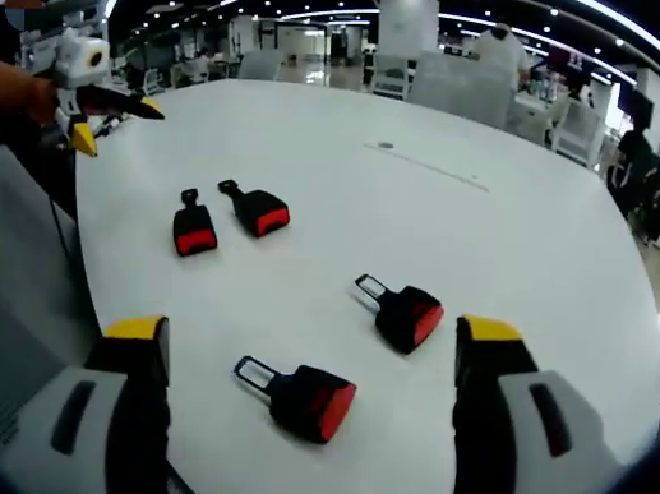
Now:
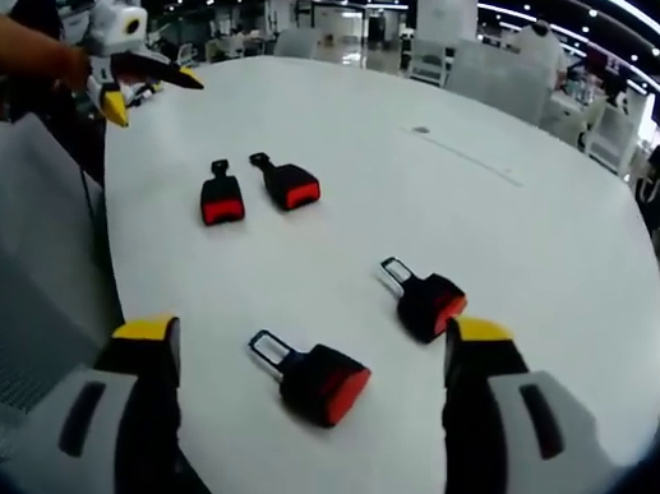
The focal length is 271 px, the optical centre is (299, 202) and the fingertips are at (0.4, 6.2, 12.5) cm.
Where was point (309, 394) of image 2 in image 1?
[299, 413]
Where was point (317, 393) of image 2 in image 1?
[307, 412]
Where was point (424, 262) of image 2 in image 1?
[395, 276]
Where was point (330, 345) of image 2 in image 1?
[312, 365]
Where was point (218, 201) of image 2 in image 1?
[191, 230]
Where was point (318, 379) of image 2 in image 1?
[306, 398]
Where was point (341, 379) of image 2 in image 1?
[329, 396]
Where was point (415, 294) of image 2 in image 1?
[391, 308]
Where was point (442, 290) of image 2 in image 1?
[418, 301]
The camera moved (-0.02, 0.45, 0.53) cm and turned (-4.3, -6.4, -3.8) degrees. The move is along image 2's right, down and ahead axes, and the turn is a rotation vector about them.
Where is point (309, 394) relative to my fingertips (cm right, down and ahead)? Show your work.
Match in image 1: (299, 413)
Lens distortion: too large to triangulate
Depth by eye ≈ 13.9 cm
Right of the camera ≈ 0.6 cm
Down from the camera ≈ 12.0 cm
From the fingertips = (right, down, depth) - fingertips = (0.6, 12.0, 13.9) - (0.4, 6.2, 12.5) = (0.2, 5.8, 1.4) cm
Would the fingertips close on that exact spot? no
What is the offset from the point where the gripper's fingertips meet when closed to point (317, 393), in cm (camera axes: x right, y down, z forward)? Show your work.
Match in image 1: (307, 412)
Lens distortion: too large to triangulate
Depth by eye ≈ 13.7 cm
Right of the camera ≈ 1.1 cm
Down from the camera ≈ 11.8 cm
From the fingertips = (right, down, depth) - fingertips = (1.1, 11.8, 13.7) - (0.4, 6.2, 12.5) = (0.7, 5.6, 1.2) cm
Would the fingertips close on that exact spot? no
